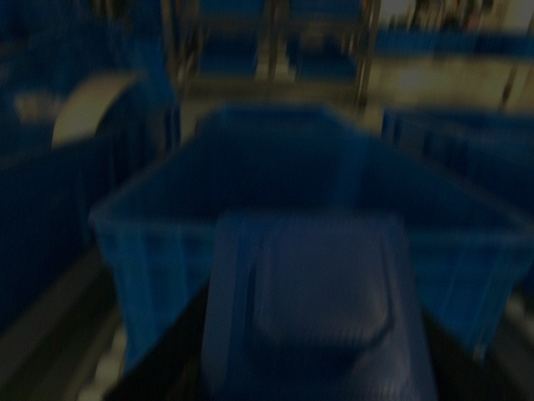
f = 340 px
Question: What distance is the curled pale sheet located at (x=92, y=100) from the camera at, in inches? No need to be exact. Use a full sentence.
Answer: Judging by eye, the curled pale sheet located at (x=92, y=100) is 21 inches from the camera.

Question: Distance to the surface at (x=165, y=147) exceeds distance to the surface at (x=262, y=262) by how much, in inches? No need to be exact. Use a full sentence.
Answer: Relative to the surface at (x=262, y=262), the surface at (x=165, y=147) is further back by 34 inches.

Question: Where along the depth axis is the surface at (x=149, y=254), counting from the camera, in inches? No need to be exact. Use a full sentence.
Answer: Measured from the camera, the surface at (x=149, y=254) is 9 inches away.

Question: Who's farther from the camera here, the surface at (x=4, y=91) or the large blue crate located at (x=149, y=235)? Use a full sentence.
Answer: Between the surface at (x=4, y=91) and the large blue crate located at (x=149, y=235), the object deeper in the scene is the surface at (x=4, y=91).

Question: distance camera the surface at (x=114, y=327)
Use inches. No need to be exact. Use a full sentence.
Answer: In camera coordinates, the surface at (x=114, y=327) has a depth of 15 inches.

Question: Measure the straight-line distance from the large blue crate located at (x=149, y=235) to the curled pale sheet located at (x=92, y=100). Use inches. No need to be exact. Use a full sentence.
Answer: The straight-line distance between the large blue crate located at (x=149, y=235) and the curled pale sheet located at (x=92, y=100) is 17 inches.

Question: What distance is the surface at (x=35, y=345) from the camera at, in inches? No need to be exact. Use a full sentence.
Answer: From where the picture was taken, the surface at (x=35, y=345) is about 12 inches away.

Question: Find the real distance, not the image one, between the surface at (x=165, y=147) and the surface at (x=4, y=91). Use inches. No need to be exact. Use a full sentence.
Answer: The 3D distance between the surface at (x=165, y=147) and the surface at (x=4, y=91) comes to 14 inches.

